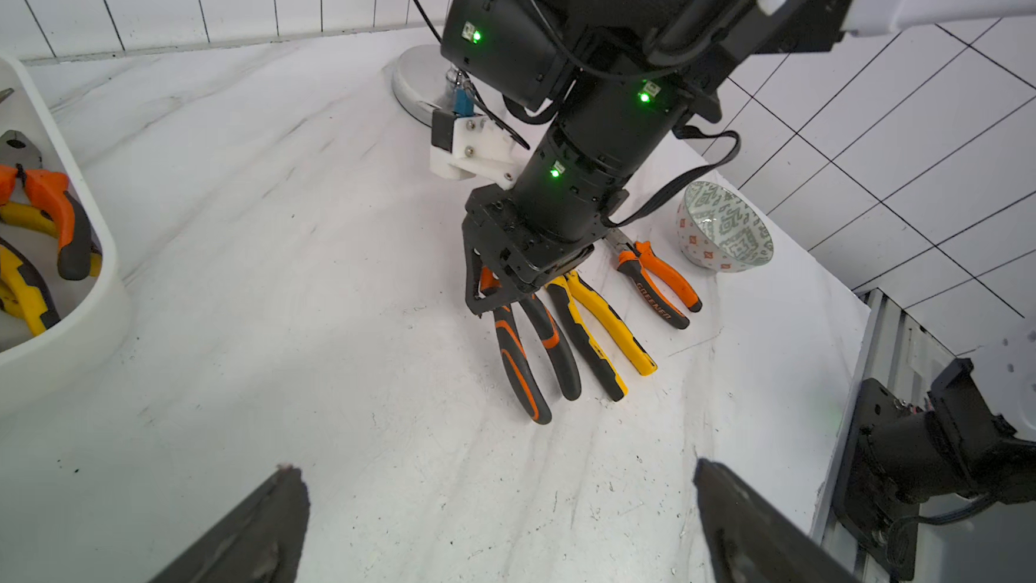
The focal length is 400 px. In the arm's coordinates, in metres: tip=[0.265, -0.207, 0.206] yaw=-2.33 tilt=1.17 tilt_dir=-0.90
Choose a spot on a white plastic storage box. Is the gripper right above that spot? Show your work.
White plastic storage box: at (29, 366)
Going straight down, the gripper lands at: (386, 551)
Error right in the picture ≈ -0.184 m
Error up in the picture ≈ 0.061 m
Picture right, in the arm's axes = (cos(yaw), sin(yaw)) = (cos(-2.33), sin(-2.33)) = (-0.688, -0.725)
Picture up, in the arm's axes = (-sin(yaw), cos(yaw)) = (0.725, -0.688)
Move = error right · picture right + error up · picture up = -0.184 · (-0.688, -0.725) + 0.061 · (0.725, -0.688) = (0.171, 0.091) m
Target = tip + move = (0.265, -0.207) + (0.171, 0.091) = (0.436, -0.116) m
Length of the move = √(0.171² + 0.091²) = 0.194 m
Lined up (within 0.02 m)? 0.194 ≥ 0.02, so no
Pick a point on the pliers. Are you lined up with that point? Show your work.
Pliers: at (637, 258)
Going straight down, the gripper lands at: (386, 551)
Error right in the picture ≈ 0.226 m
Error up in the picture ≈ 0.247 m
Picture right, in the arm's axes = (cos(yaw), sin(yaw)) = (cos(-2.33), sin(-2.33)) = (-0.688, -0.725)
Picture up, in the arm's axes = (-sin(yaw), cos(yaw)) = (0.725, -0.688)
Move = error right · picture right + error up · picture up = 0.226 · (-0.688, -0.725) + 0.247 · (0.725, -0.688) = (0.024, -0.334) m
Target = tip + move = (0.265, -0.207) + (0.024, -0.334) = (0.289, -0.541) m
Length of the move = √(0.024² + (-0.334)²) = 0.335 m
Lined up (within 0.02 m)? 0.335 ≥ 0.02, so no
